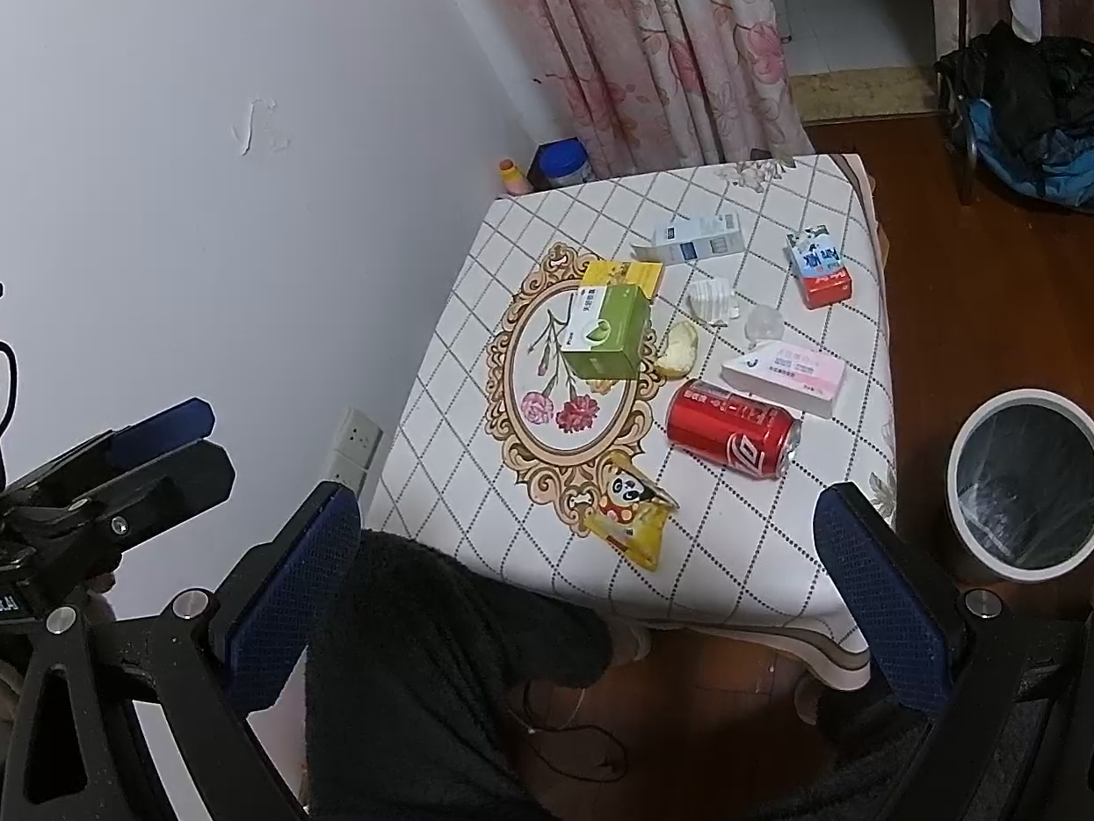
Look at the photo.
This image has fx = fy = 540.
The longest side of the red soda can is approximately 11 centimetres.
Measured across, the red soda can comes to 6 centimetres.
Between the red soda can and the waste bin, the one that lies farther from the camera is the waste bin.
